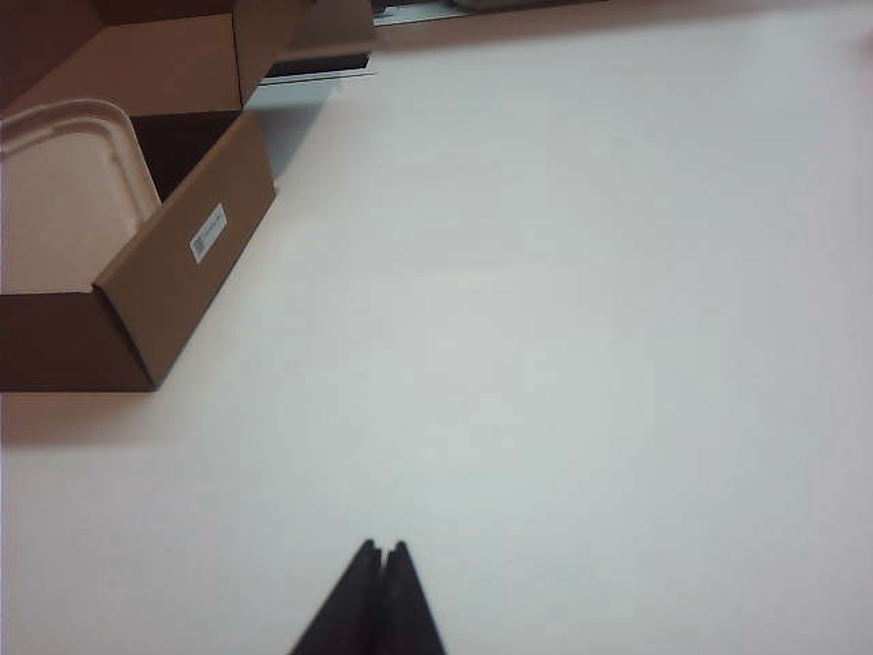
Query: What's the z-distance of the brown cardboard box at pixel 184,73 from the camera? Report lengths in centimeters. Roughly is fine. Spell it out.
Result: Forty-five centimetres.
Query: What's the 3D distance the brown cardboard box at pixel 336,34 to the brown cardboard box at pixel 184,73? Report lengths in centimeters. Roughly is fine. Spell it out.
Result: Twenty-seven centimetres.
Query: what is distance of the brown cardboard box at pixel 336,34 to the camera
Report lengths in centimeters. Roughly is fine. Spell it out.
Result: Sixty-seven centimetres.
